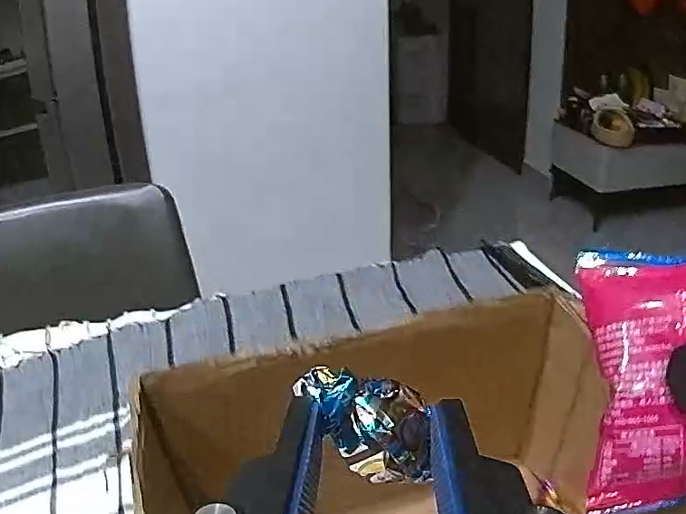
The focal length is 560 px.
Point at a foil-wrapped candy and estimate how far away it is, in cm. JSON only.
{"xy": [379, 428], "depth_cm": 11.5}
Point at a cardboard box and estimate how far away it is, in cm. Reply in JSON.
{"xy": [515, 359], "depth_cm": 31.4}
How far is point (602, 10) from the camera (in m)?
2.13
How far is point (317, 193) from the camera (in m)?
1.39
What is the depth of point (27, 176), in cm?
275.7
